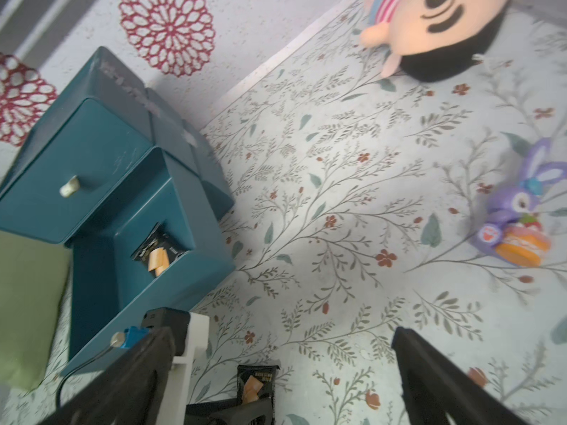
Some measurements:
the spot at (119, 341) depth from viewpoint = 6 in
camera proximity the spot at (25, 46) vs the spot at (153, 261) = The spot at (153, 261)
the spot at (396, 39) camera range = 11 in
the spot at (277, 129) observed depth = 17 in
sensor-to-spot at (340, 297) distance = 10 in
the spot at (252, 379) depth = 10 in
